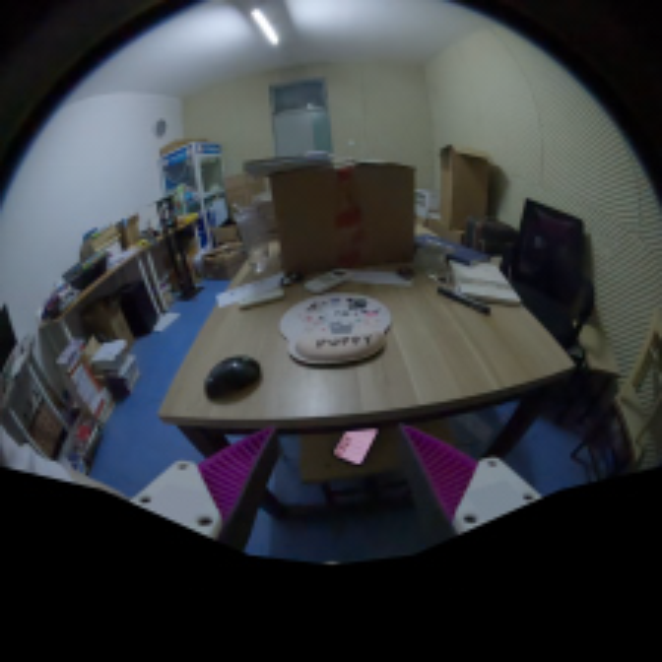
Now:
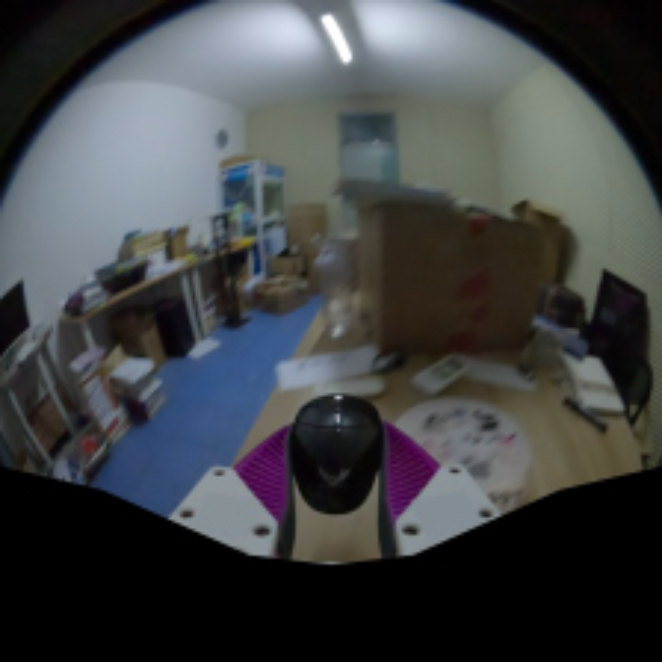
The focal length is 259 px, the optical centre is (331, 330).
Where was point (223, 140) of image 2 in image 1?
[161, 129]
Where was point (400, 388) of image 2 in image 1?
[297, 293]
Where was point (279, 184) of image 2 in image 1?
[216, 160]
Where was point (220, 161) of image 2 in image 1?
[160, 148]
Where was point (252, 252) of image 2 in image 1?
[198, 226]
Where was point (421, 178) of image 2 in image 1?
[352, 135]
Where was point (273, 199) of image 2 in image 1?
[211, 174]
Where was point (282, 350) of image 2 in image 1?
hidden
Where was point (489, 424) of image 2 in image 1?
[358, 304]
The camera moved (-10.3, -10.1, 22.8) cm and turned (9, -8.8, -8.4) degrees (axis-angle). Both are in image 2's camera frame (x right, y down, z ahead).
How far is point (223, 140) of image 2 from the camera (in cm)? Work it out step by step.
In image 1: (161, 129)
Lens distortion: too large to triangulate
Estimated depth ≈ 271.5 cm
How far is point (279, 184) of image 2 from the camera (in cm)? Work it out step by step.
In image 1: (216, 160)
Lens distortion: too large to triangulate
Estimated depth ≈ 343.2 cm
